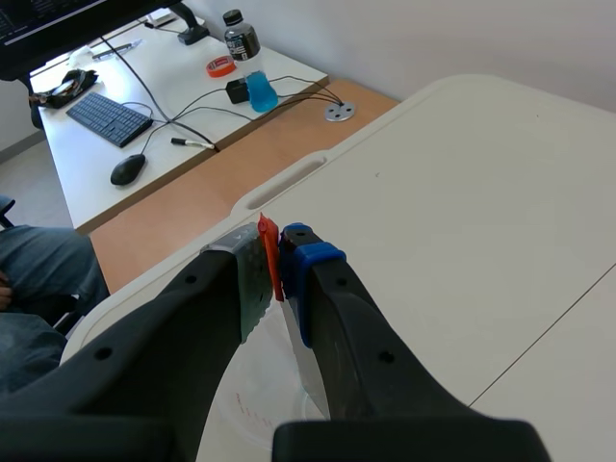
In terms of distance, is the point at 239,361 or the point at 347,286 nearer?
the point at 347,286

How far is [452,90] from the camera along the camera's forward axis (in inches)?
17.40

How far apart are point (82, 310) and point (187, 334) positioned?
1224 millimetres

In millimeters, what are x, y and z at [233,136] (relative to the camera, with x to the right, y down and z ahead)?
(-188, -216, 882)

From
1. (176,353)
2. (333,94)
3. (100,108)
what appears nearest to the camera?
(176,353)

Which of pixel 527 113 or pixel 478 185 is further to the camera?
pixel 527 113

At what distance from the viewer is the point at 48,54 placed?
1.02m

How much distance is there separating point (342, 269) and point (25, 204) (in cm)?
267.6

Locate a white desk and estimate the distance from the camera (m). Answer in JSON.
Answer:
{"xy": [82, 183], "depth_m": 0.900}

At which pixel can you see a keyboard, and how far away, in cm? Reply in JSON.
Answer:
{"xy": [104, 117], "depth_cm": 106.7}

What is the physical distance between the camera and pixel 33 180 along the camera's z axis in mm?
2320

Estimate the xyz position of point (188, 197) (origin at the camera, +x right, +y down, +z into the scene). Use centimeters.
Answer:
(-26.1, -6.4, 78.4)

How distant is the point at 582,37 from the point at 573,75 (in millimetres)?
51

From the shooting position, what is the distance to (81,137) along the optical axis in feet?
3.47

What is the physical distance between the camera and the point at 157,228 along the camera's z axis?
743mm

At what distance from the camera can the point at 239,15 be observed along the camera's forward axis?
77.1 centimetres

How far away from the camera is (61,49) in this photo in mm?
1023

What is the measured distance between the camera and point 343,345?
72 mm

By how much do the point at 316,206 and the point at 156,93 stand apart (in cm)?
95.1
